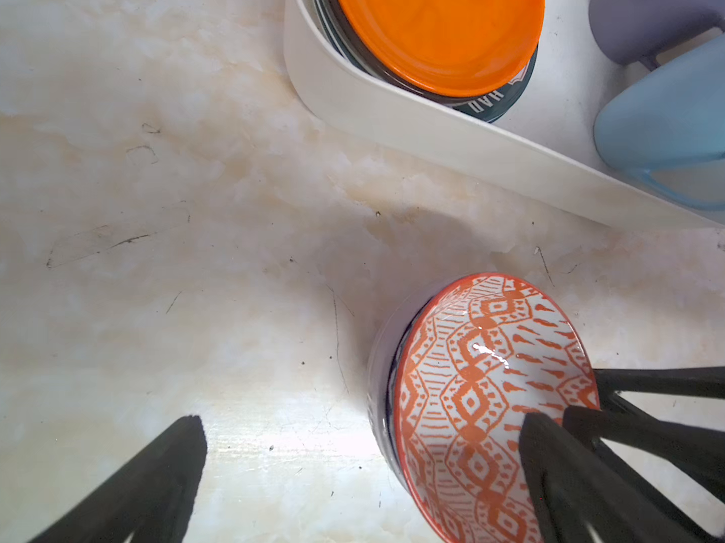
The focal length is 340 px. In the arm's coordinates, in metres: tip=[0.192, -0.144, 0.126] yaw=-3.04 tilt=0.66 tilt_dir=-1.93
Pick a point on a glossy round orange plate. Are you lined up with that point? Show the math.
Glossy round orange plate: pixel (446, 17)
Going straight down, the gripper lands at: (289, 360)
Error right in the picture ≈ 0.094 m
Error up in the picture ≈ 0.209 m
Picture right, in the arm's axes = (cos(yaw), sin(yaw)) = (cos(-3.04), sin(-3.04)) = (-0.995, -0.101)
Picture up, in the arm's axes = (-sin(yaw), cos(yaw)) = (0.101, -0.995)
Move = error right × picture right + error up × picture up = 0.094 × (-0.995, -0.101) + 0.209 × (0.101, -0.995) = (-0.072, -0.217) m
Target = tip + move = (0.192, -0.144) + (-0.072, -0.217) = (0.120, -0.361) m
Length of the move = √((-0.072)² + (-0.217)²) = 0.229 m
Lined up (within 0.02 m)? 0.229 ≥ 0.02, so no
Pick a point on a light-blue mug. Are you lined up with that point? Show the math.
Light-blue mug: pixel (721, 105)
Going straight down, the gripper lands at: (289, 360)
Error right in the picture ≈ 0.262 m
Error up in the picture ≈ 0.152 m
Picture right, in the arm's axes = (cos(yaw), sin(yaw)) = (cos(-3.04), sin(-3.04)) = (-0.995, -0.101)
Picture up, in the arm's axes = (-sin(yaw), cos(yaw)) = (0.101, -0.995)
Move = error right × picture right + error up × picture up = 0.262 × (-0.995, -0.101) + 0.152 × (0.101, -0.995) = (-0.245, -0.178) m
Target = tip + move = (0.192, -0.144) + (-0.245, -0.178) = (-0.053, -0.322) m
Length of the move = √((-0.245)² + (-0.178)²) = 0.303 m
Lined up (within 0.02 m)? 0.303 ≥ 0.02, so no
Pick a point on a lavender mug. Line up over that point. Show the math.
Lavender mug: pixel (660, 0)
Going straight down, the gripper lands at: (289, 360)
Error right in the picture ≈ 0.279 m
Error up in the picture ≈ 0.255 m
Picture right, in the arm's axes = (cos(yaw), sin(yaw)) = (cos(-3.04), sin(-3.04)) = (-0.995, -0.101)
Picture up, in the arm's axes = (-sin(yaw), cos(yaw)) = (0.101, -0.995)
Move = error right × picture right + error up × picture up = 0.279 × (-0.995, -0.101) + 0.255 × (0.101, -0.995) = (-0.252, -0.282) m
Target = tip + move = (0.192, -0.144) + (-0.252, -0.282) = (-0.060, -0.426) m
Length of the move = √((-0.252)² + (-0.282)²) = 0.378 m
Lined up before the move (within 0.02 m)? 0.378 ≥ 0.02, so no
